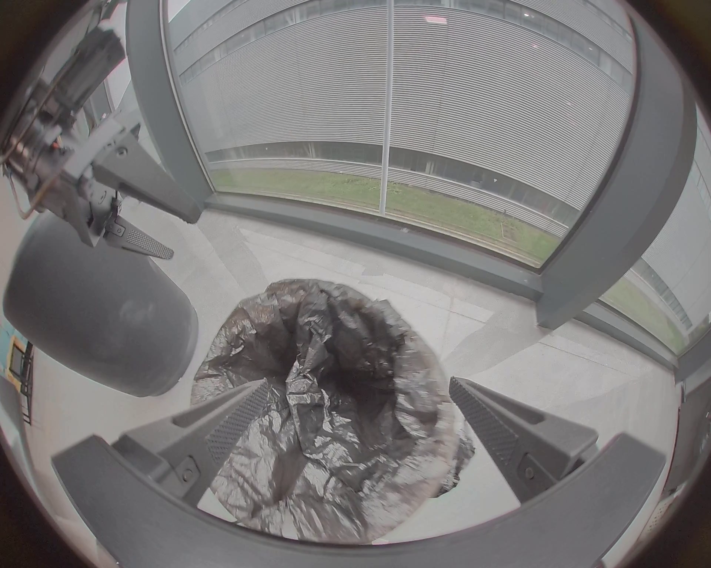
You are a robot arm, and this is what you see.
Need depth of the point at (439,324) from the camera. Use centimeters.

Maybe 42.3 centimeters.

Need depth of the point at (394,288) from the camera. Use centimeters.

Maybe 48.5 centimeters.

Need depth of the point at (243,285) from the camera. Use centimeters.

Maybe 50.7 centimeters.

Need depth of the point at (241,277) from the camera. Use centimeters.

Maybe 52.3 centimeters.

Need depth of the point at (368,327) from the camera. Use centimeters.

Maybe 18.4 centimeters.

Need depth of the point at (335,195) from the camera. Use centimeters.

Maybe 58.6 centimeters.

